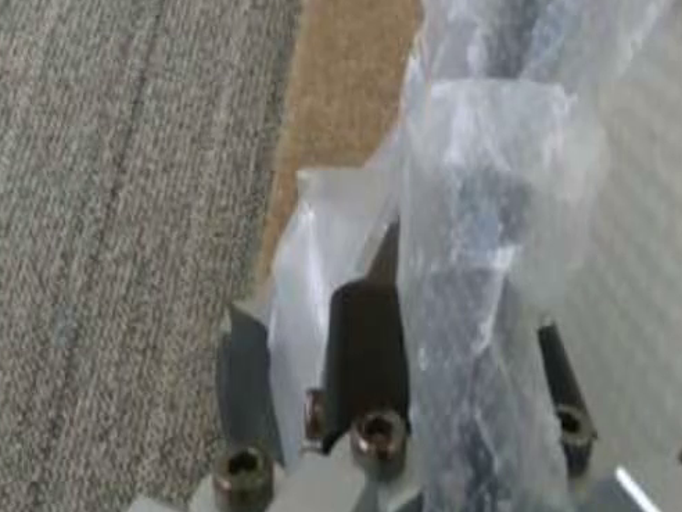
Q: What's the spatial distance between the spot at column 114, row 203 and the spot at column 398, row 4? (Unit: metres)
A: 0.232 metres
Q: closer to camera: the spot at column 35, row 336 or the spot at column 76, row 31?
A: the spot at column 35, row 336
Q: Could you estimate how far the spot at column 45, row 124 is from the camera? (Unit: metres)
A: 0.450 metres
